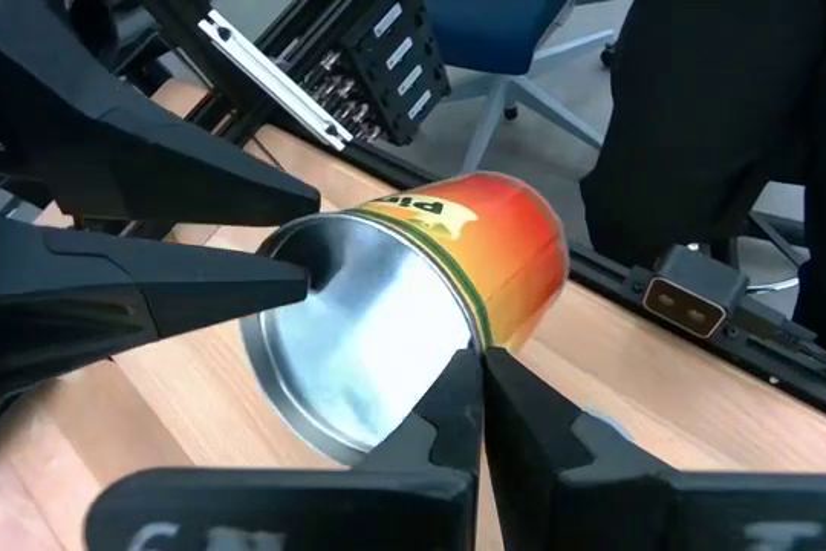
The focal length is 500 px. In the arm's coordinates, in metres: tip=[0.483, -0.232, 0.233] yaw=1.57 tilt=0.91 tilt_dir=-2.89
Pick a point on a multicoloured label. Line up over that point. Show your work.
Multicoloured label: pixel (476, 219)
Going straight down, the gripper lands at: (564, 492)
Error right in the picture ≈ 0.001 m
Error up in the picture ≈ 0.042 m
Picture right, in the arm's axes = (cos(yaw), sin(yaw)) = (cos(1.57), sin(1.57)) = (0.001, 1.000)
Picture up, in the arm's axes = (-sin(yaw), cos(yaw)) = (-1.000, 0.001)
Move = error right × picture right + error up × picture up = 0.001 × (0.001, 1.000) + 0.042 × (-1.000, 0.001) = (-0.042, 0.001) m
New position = tip + move = (0.483, -0.232) + (-0.042, 0.001) = (0.441, -0.231) m
Distance to move = √((-0.042)² + 0.001²) = 0.042 m
Lined up before the move (within 0.02 m)? 0.042 ≥ 0.02, so no
